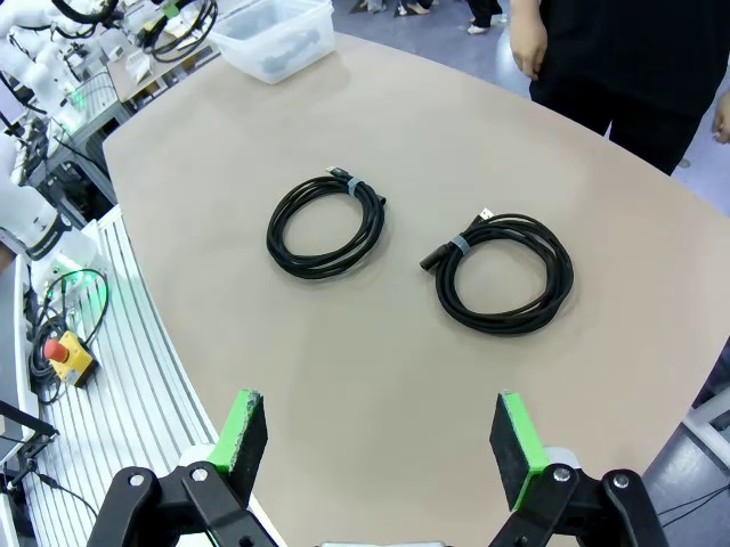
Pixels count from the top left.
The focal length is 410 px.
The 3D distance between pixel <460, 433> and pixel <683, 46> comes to 61 cm.
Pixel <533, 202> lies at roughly 45 cm from the camera.
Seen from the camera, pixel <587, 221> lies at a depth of 41 cm.
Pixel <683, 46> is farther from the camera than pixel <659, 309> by 5 cm.
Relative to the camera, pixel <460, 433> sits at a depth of 33 cm.
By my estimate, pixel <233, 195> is 58 cm from the camera.
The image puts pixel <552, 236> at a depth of 39 cm.
